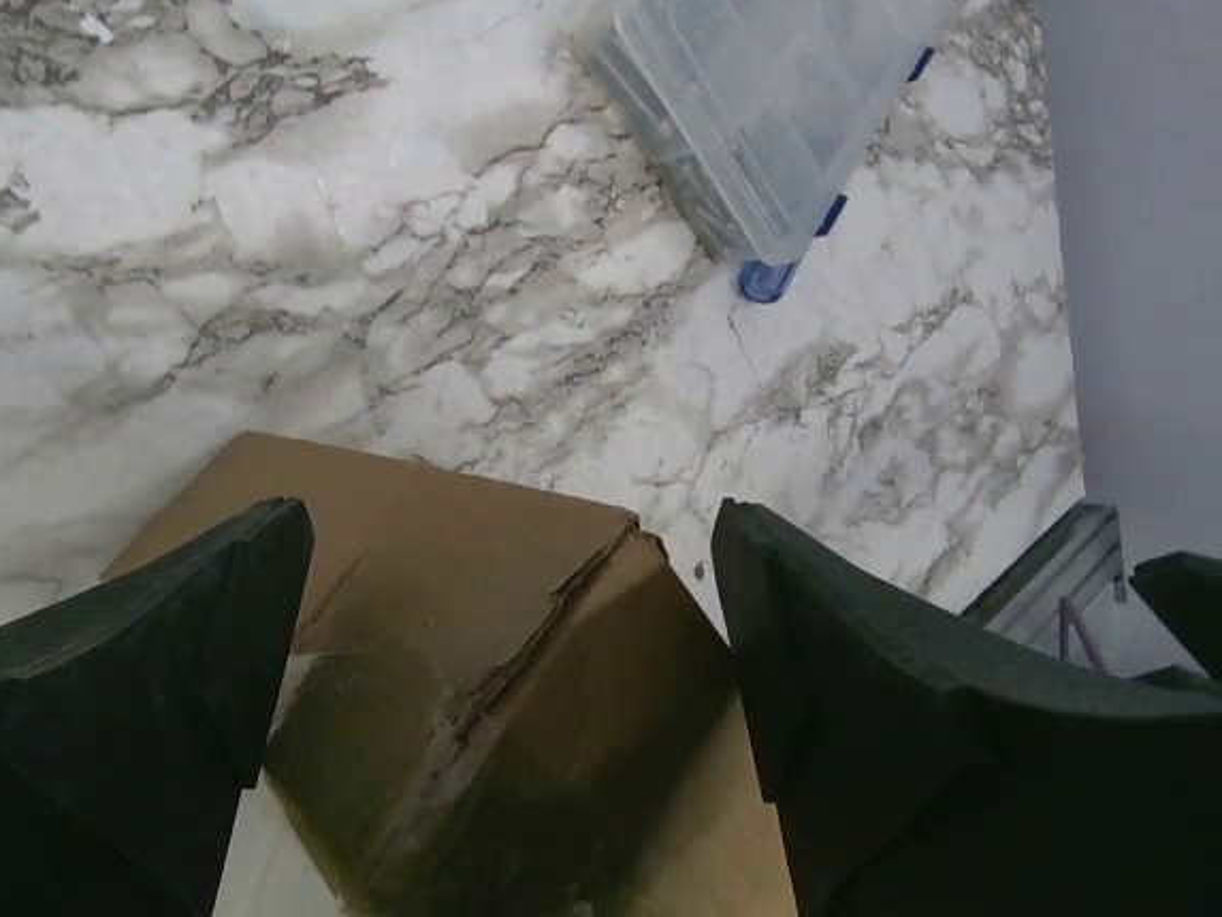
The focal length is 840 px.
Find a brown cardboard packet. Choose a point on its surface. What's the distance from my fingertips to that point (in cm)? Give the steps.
Where the fingertips would meet: pixel (508, 521), depth ~ 14.9 cm
Brown cardboard packet: pixel (512, 736), depth ~ 11.4 cm
Forward = object depth - fingertip depth = 11.4 - 14.9 = -3.5 cm
Right of the fingertips ~ 0.2 cm
Down from the fingertips ~ 2.5 cm
Distance = sqrt(forward**2 + right**2 + down**2) = sqrt((-3.5)**2 + 0.2**2 + 2.5**2) = 4.3 cm
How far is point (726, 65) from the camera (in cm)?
34.3
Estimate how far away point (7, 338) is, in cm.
22.7
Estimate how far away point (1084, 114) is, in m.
0.623
